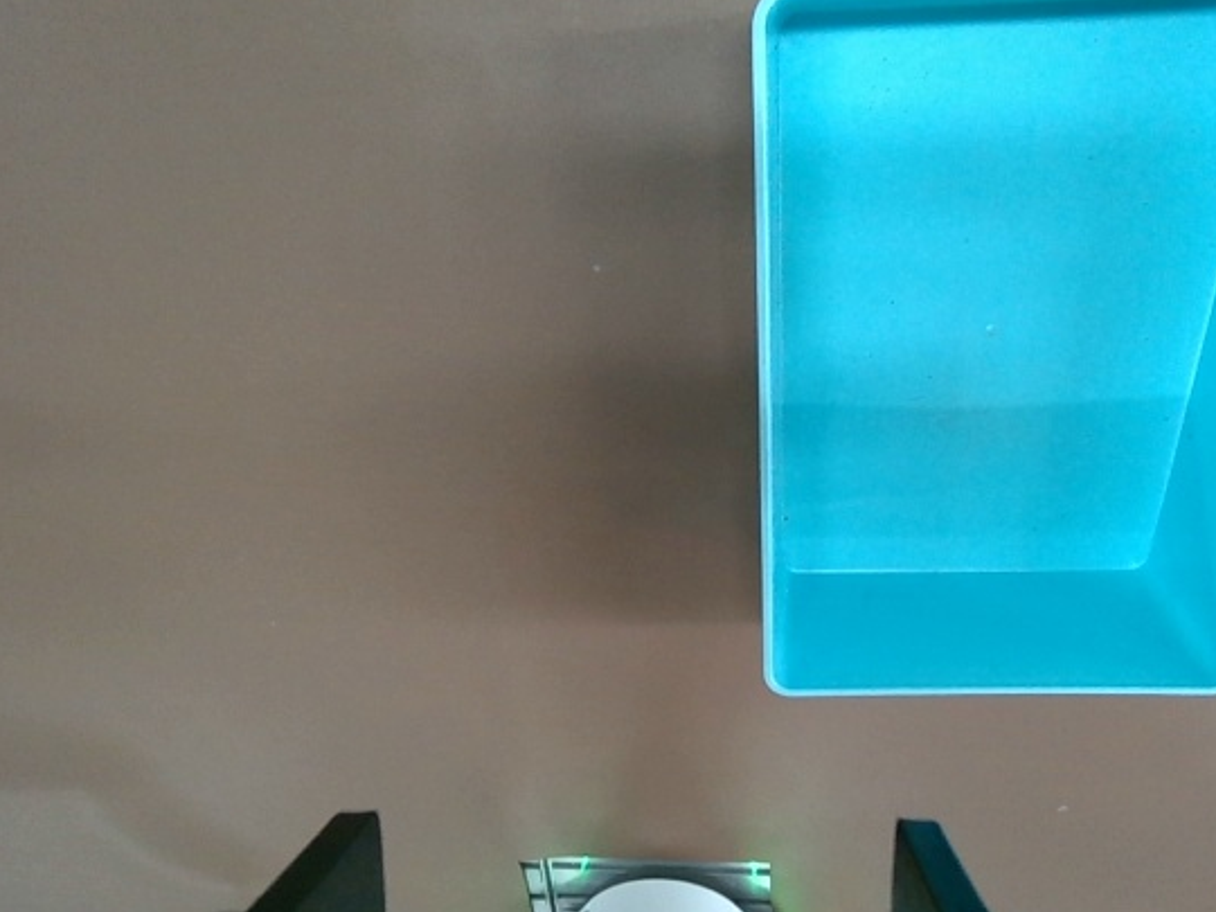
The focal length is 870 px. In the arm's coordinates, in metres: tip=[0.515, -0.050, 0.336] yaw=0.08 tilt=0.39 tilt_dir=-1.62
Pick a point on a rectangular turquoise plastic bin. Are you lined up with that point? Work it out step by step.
Rectangular turquoise plastic bin: pixel (1082, 221)
Going straight down, the gripper lands at: (710, 327)
Gap right in the image ≈ 0.180 m
Gap up in the image ≈ 0.056 m
Image right, in the arm's axes = (cos(yaw), sin(yaw)) = (cos(0.08), sin(0.08)) = (0.997, 0.080)
Image up, in the arm's axes = (-sin(yaw), cos(yaw)) = (-0.080, 0.997)
Move = gap right * image right + gap up * image up = 0.180 * (0.997, 0.080) + 0.056 * (-0.080, 0.997) = (0.175, 0.070) m
Goal = tip + move = (0.515, -0.050) + (0.175, 0.070) = (0.690, 0.020) m
Distance to move = sqrt(0.175^2 + 0.070^2) = 0.188 m
Lined up (within 0.02 m)? 0.188 >= 0.02, so no
